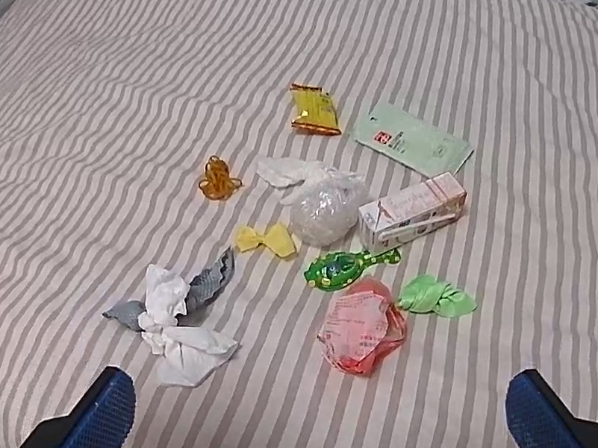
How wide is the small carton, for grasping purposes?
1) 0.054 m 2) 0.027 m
1)
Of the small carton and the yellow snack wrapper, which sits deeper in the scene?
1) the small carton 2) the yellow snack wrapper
2)
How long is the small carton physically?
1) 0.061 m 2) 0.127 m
2)
